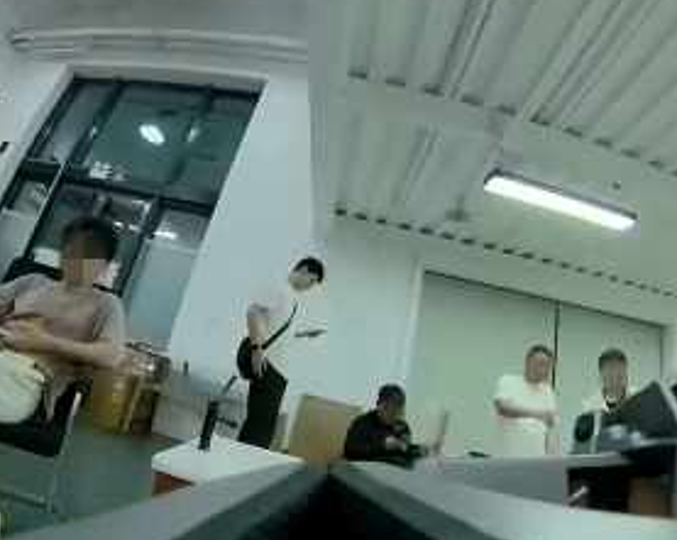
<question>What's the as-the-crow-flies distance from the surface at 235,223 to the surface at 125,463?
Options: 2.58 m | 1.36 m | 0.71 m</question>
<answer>2.58 m</answer>
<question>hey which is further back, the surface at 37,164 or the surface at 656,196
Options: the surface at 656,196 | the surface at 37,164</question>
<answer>the surface at 37,164</answer>
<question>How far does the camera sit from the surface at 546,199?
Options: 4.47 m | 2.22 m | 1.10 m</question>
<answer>2.22 m</answer>
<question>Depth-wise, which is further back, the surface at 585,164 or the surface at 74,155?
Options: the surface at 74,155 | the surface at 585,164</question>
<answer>the surface at 74,155</answer>
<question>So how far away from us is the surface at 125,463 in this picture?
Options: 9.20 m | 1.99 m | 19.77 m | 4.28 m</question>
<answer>1.99 m</answer>
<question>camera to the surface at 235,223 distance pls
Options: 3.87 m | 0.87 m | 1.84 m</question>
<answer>3.87 m</answer>
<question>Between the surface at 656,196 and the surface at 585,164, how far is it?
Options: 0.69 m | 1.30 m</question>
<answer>0.69 m</answer>
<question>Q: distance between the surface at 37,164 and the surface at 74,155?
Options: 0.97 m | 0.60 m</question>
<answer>0.60 m</answer>
